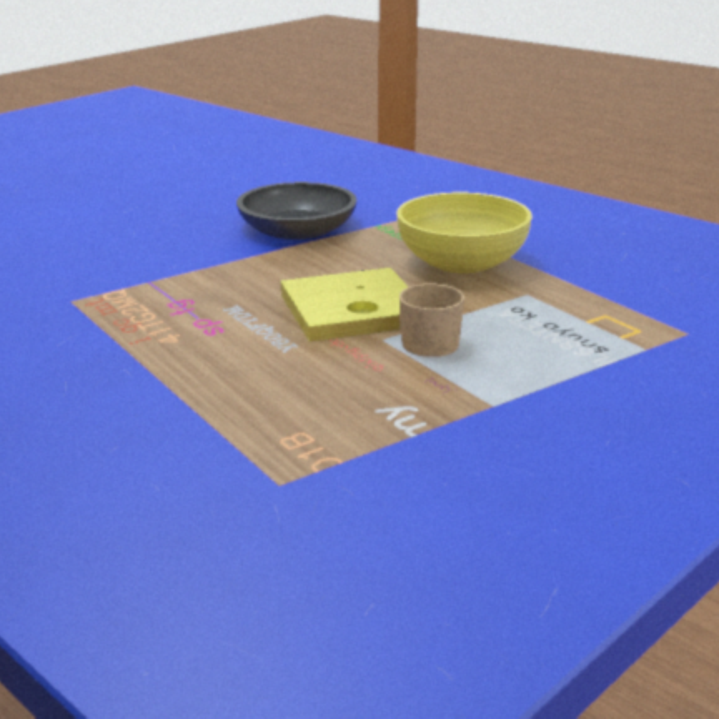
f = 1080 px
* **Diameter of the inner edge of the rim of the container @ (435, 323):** 39 mm
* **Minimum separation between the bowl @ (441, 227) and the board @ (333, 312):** 23 mm
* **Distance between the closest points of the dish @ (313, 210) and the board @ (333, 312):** 89 mm
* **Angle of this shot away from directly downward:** 63 deg
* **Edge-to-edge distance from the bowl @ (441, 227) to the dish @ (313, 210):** 58 mm
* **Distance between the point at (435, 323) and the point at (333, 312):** 81 mm
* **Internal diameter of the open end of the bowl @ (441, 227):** 94 mm
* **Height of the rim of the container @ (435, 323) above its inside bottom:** 27 mm
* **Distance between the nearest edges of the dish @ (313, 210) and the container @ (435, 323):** 178 mm
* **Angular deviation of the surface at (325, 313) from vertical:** 90 deg
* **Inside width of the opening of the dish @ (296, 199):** 92 mm
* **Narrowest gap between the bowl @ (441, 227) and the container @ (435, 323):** 75 mm
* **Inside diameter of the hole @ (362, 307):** 22 mm
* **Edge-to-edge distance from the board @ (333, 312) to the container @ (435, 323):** 8 mm
